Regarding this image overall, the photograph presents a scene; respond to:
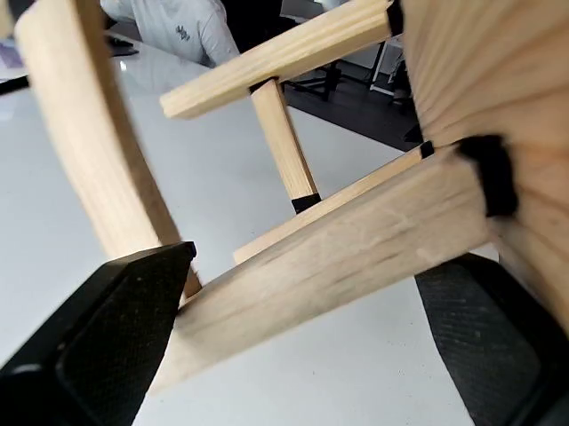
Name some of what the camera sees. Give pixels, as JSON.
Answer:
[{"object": "thin square crossbar", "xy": [284, 146]}, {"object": "light wooden legs", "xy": [88, 143]}]

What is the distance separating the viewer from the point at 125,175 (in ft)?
0.31

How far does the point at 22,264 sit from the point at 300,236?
314 millimetres

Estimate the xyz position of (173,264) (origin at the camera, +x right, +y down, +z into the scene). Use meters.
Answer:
(-0.036, 0.010, 0.082)

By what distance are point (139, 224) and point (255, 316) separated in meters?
0.06

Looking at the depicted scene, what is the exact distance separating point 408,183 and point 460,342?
4.1 cm

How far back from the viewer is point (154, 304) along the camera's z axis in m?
0.07

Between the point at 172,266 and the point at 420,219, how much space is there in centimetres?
7.1

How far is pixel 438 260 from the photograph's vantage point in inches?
2.64

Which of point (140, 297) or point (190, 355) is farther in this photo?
point (190, 355)

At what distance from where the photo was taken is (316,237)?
3.05 inches

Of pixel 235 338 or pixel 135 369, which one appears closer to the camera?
pixel 135 369

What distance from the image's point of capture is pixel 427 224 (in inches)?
2.58

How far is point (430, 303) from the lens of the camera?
78mm

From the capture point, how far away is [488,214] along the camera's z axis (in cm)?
6.0

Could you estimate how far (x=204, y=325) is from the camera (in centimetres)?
9.2

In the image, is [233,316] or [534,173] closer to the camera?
[534,173]

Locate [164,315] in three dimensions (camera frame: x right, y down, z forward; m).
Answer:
(-0.037, 0.024, 0.078)
